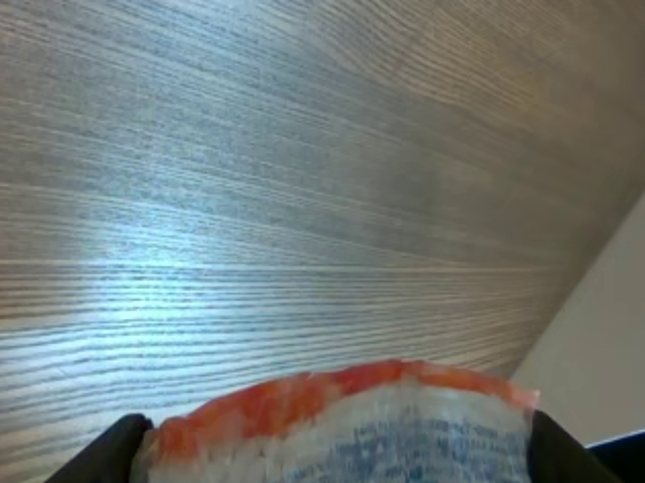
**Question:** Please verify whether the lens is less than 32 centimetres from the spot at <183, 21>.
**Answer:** Yes.

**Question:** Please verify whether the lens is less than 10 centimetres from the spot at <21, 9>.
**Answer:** No.

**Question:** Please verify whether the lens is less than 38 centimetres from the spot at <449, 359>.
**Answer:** No.

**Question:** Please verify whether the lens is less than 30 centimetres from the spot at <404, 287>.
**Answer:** No.

